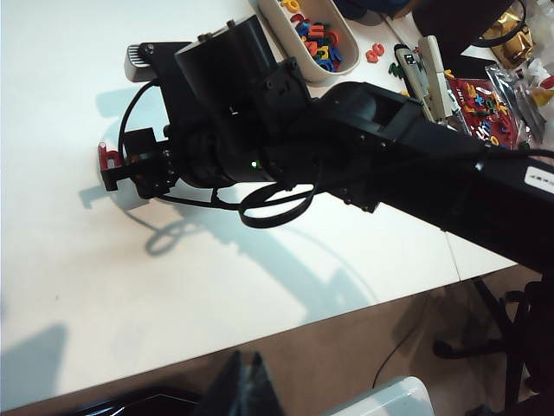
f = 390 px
### Please give distance of the surface at x=73, y=222 from the surface at x=104, y=289. Give it in centimetres.
Between the surface at x=73, y=222 and the surface at x=104, y=289, the distance is 7.1 centimetres.

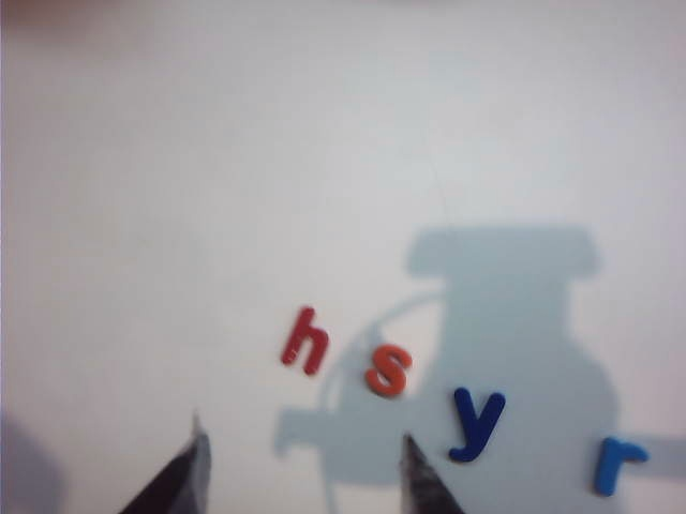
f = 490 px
### Please give distance of the surface at x=610, y=242 from the surface at x=636, y=267. Give it in centimetres.
Between the surface at x=610, y=242 and the surface at x=636, y=267, the distance is 1.5 centimetres.

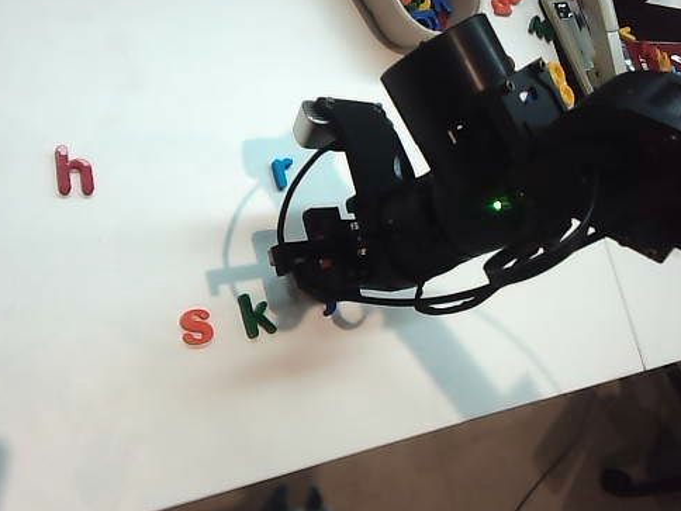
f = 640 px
### Please give distance of the surface at x=106, y=207 from the surface at x=120, y=137. Give it in centimetres.
Between the surface at x=106, y=207 and the surface at x=120, y=137, the distance is 5.3 centimetres.

